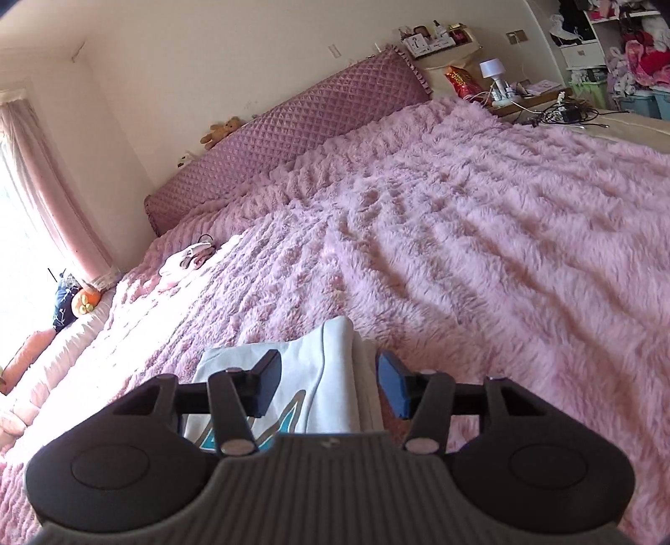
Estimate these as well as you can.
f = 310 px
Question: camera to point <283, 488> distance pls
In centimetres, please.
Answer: 4.9

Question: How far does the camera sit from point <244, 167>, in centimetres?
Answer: 178.9

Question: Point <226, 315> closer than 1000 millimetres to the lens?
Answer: Yes

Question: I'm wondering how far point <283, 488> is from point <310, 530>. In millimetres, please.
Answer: 10

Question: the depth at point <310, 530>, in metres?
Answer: 0.041

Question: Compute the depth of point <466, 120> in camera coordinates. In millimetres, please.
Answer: 917

